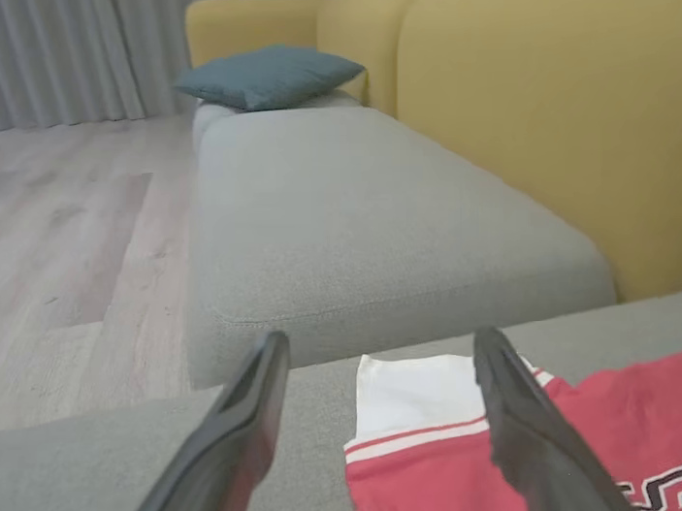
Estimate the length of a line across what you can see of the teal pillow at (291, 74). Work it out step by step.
Actual size ≈ 61.9 cm
Opposite edges: (179, 90), (359, 65)
Size in pixels = √((359 − 179)² + (90 − 65)²) = 182 px
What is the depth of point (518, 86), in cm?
85.7
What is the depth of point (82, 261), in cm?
137.8
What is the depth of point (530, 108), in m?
0.830
